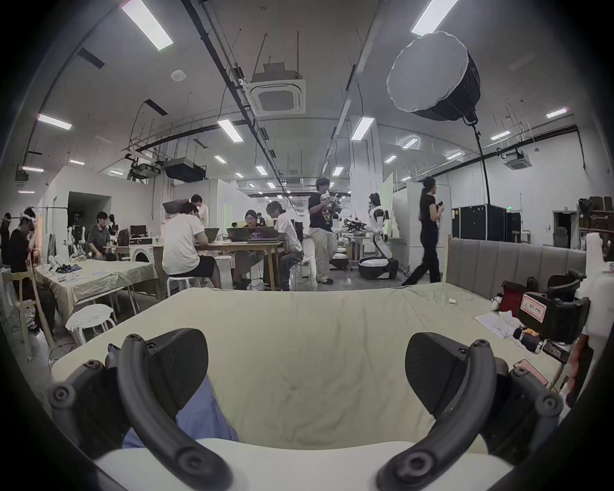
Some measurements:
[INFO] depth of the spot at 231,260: 115.1in.
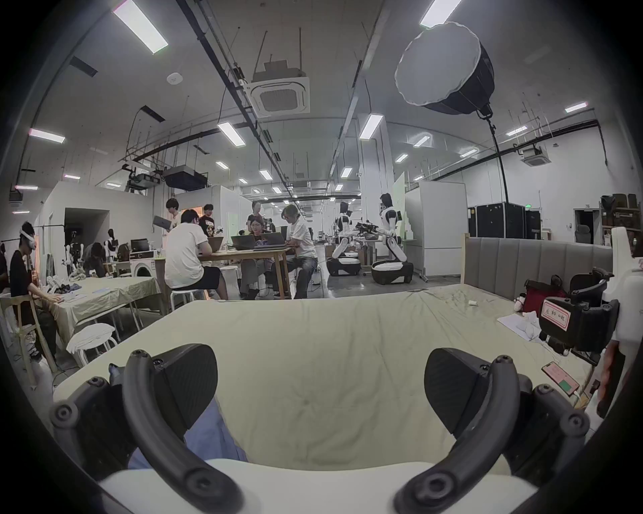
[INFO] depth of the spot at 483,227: 130.5in.
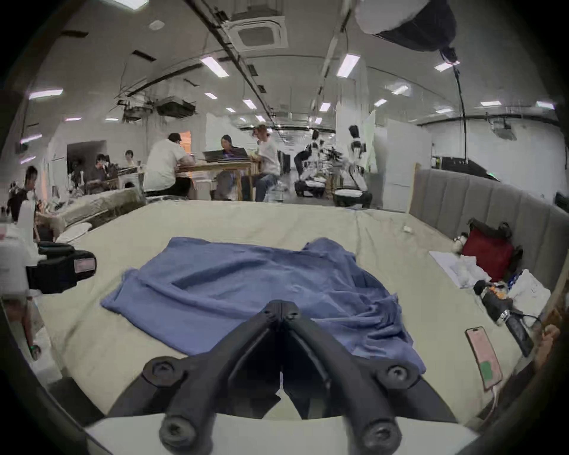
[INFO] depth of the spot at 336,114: 190.7in.
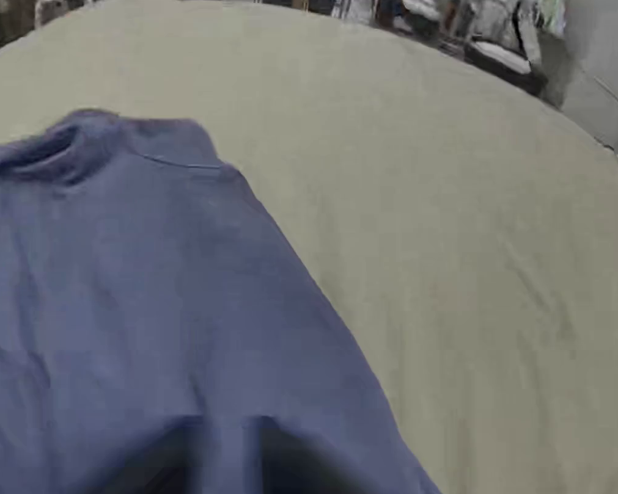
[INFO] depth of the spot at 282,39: 21.6in.
